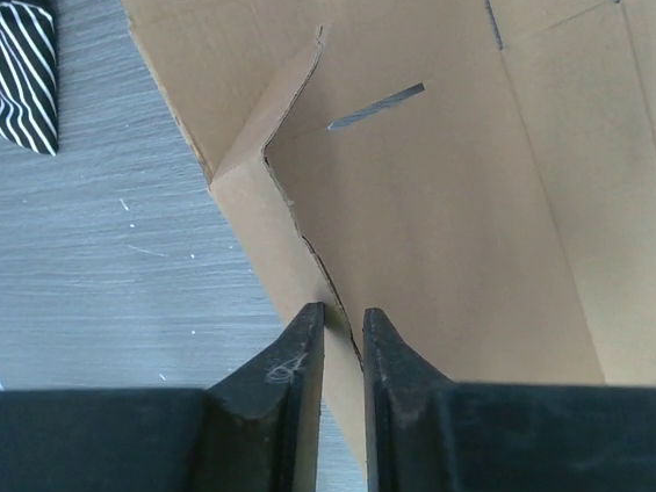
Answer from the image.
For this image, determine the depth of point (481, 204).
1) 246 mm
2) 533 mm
1)
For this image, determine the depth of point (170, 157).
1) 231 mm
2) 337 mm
2)
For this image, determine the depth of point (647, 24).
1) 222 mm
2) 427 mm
1)
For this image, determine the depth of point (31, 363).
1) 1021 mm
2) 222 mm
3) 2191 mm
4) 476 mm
4)
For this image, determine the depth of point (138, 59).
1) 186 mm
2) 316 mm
2)
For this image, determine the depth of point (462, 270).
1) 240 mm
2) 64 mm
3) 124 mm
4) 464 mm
1)
